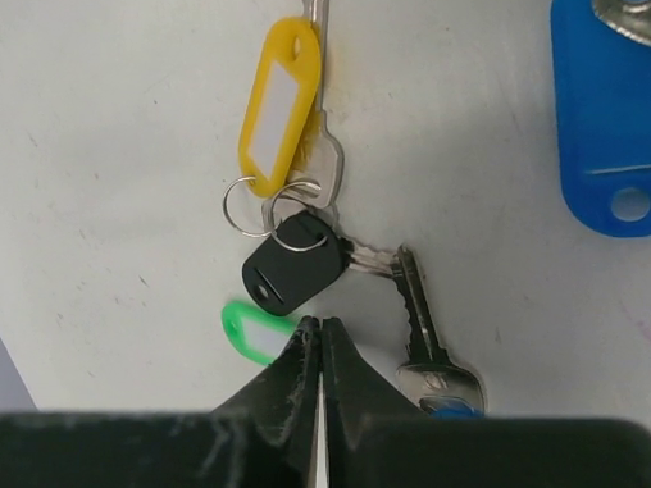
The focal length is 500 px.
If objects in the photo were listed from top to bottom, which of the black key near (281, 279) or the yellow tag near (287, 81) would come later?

the black key

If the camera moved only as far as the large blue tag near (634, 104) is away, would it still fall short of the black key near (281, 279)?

yes

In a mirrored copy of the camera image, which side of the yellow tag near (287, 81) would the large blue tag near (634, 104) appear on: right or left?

left

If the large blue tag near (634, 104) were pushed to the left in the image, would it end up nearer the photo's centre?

yes

